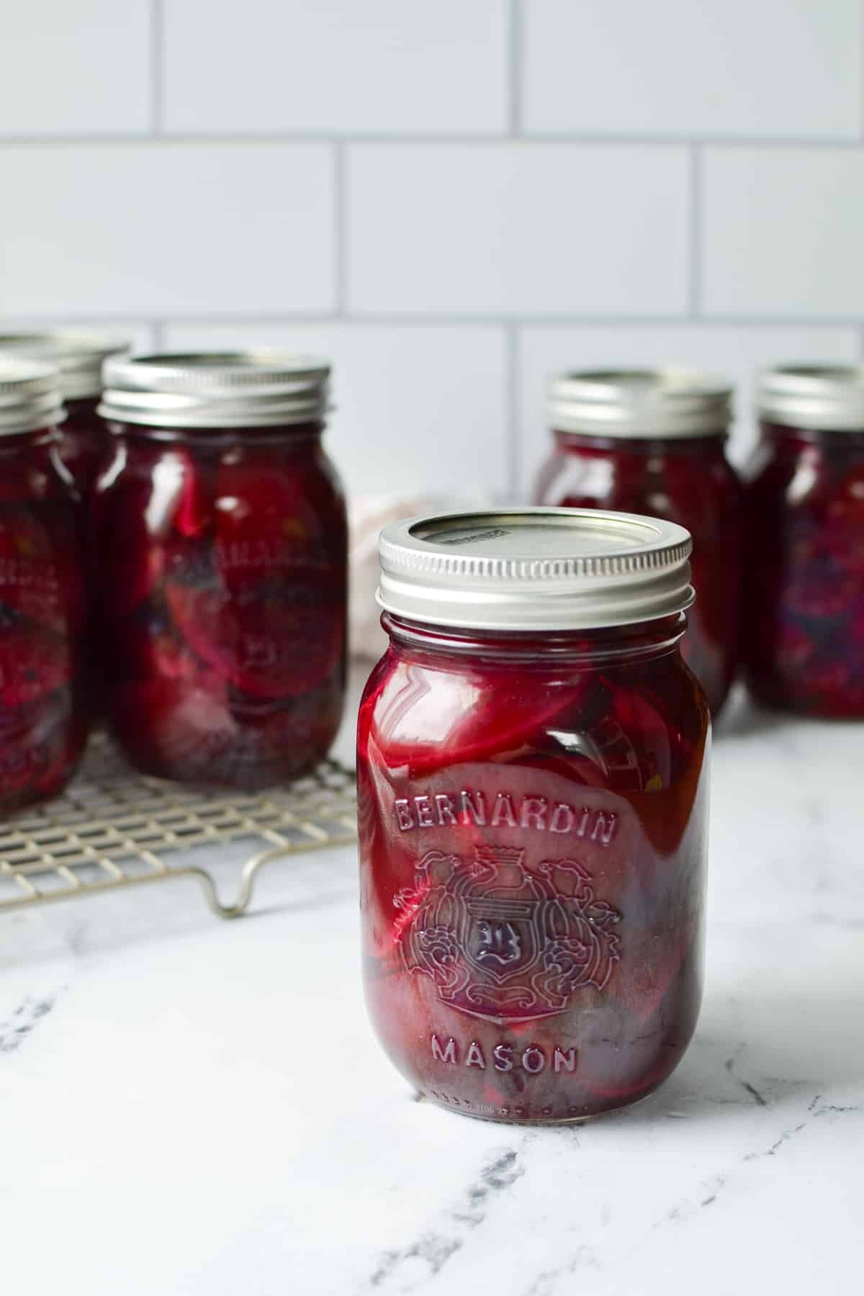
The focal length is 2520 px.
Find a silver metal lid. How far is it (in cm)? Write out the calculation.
Position in the image: (534, 568)
Opposite edges: (381, 570), (690, 568)
Span in pixels = √((690 − 381)² + (570 − 568)²) = 309 px
Actual span ≈ 7.0 cm
Distance from the camera = focal length × actual span ÷ span in pixels = 2520 × 7.0 ÷ 309 = 57.1 cm
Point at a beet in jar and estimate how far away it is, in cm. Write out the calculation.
Position in the image: (534, 814)
Opposite edges: (534, 1120), (539, 508)
Span in pixels = √((539 − 534)² + (1120 − 508)²) = 612 px
Actual span ≈ 14.1 cm
Distance from the camera = focal length × actual span ÷ span in pixels = 2520 × 14.1 ÷ 612 = 58.1 cm
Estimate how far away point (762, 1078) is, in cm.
62.7
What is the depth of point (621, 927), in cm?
57.7
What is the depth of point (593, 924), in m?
0.574
